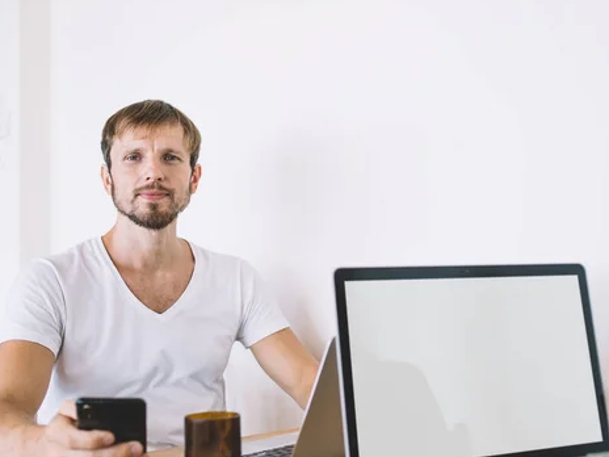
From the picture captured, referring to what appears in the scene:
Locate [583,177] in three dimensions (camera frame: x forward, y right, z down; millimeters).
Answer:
(1234, 455, -83)

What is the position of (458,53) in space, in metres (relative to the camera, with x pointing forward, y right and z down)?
(1.40, 0.29, -0.33)

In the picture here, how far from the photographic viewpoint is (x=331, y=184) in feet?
5.37

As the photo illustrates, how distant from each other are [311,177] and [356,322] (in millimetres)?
787

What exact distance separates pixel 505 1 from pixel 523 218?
383 millimetres

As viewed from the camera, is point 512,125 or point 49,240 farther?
point 49,240

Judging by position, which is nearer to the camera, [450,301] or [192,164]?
[450,301]

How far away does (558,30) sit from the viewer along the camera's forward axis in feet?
4.15

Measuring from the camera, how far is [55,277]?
1.42 meters

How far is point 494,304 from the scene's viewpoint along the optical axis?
1.06 meters

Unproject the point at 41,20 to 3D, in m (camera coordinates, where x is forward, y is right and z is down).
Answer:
(2.74, -0.98, -0.78)

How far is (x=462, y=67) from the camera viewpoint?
4.56ft

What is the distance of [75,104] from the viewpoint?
256 centimetres

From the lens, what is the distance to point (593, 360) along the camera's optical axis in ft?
3.67

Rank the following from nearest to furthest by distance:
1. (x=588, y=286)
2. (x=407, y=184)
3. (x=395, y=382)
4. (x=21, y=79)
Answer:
(x=395, y=382) < (x=588, y=286) < (x=407, y=184) < (x=21, y=79)

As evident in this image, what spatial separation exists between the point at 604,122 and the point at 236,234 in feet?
3.19

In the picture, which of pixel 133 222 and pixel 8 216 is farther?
pixel 8 216

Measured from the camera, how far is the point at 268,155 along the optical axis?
1.80 meters

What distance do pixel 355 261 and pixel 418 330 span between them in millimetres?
597

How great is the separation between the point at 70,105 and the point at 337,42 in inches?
52.2

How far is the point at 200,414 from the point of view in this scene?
2.93 ft

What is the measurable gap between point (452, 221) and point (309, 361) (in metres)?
0.42

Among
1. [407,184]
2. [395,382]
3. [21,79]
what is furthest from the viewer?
[21,79]
